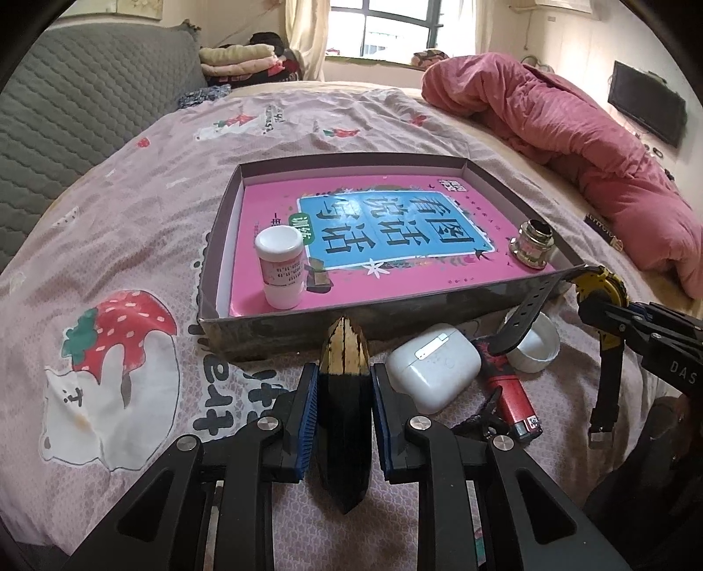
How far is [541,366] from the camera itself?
148 millimetres

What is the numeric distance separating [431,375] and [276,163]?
27.2cm

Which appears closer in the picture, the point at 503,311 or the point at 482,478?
the point at 482,478

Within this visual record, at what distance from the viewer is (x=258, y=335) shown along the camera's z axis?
0.14 m

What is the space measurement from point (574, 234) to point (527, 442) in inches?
12.83

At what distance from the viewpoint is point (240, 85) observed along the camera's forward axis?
122.5 cm

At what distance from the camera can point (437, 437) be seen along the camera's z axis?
0.223 ft

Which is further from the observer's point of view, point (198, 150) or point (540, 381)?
point (198, 150)

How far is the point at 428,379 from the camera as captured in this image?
13.5cm

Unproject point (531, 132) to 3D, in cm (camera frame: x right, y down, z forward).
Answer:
(50.9, -46.4, 50.7)

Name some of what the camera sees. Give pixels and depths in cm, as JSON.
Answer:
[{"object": "tray", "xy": [308, 323], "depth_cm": 13.7}, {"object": "book", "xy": [396, 229], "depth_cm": 23.0}, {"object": "bed", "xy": [145, 185], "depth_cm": 28.5}]

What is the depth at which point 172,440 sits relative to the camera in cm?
10.6

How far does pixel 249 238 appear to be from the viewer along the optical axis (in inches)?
8.42

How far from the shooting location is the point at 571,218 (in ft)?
1.03

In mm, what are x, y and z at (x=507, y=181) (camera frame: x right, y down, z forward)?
(274, -204, 372)

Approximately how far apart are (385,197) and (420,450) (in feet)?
0.83

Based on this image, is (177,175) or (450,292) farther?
(177,175)

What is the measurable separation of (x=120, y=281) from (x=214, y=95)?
1.32 meters
